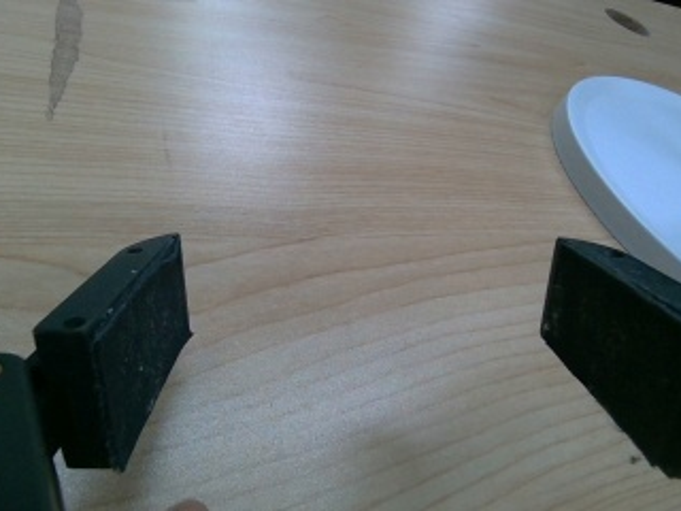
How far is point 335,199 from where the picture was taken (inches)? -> 6.4
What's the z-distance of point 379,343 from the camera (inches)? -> 5.2
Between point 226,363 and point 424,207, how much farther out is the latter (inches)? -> 2.5
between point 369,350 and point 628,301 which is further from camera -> point 369,350
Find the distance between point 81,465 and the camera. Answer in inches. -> 2.6
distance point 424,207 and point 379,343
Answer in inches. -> 2.6
